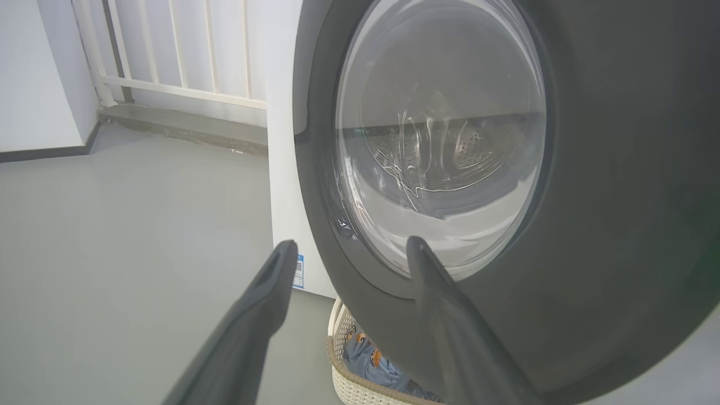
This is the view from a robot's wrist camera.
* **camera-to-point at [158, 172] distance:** 116 cm
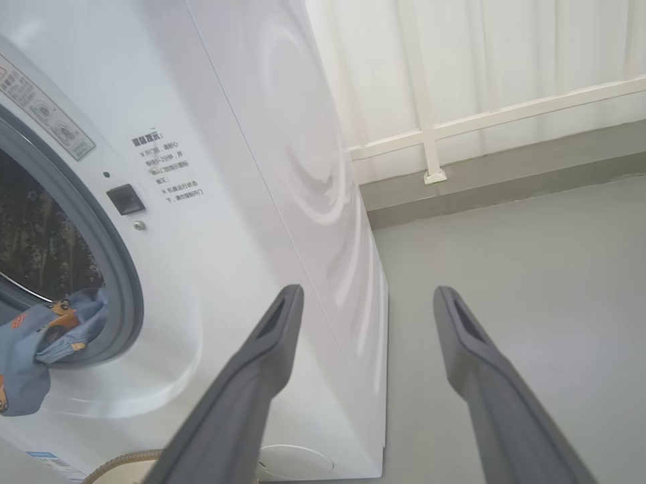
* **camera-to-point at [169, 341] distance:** 36 cm
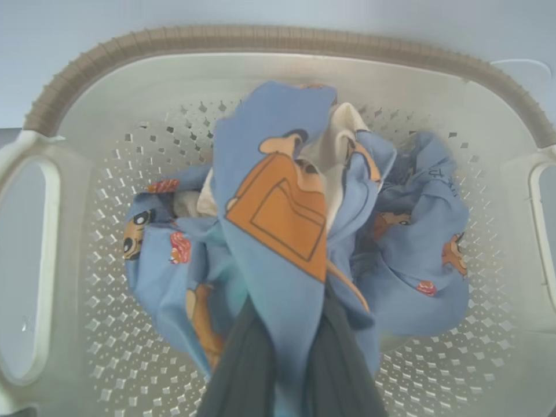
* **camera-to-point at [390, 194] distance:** 25 cm
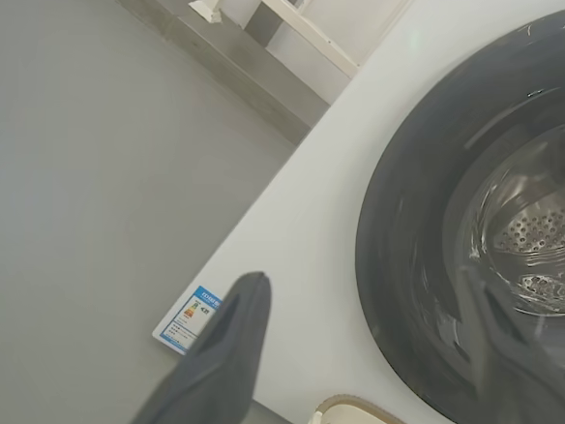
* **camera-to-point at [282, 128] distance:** 128 cm
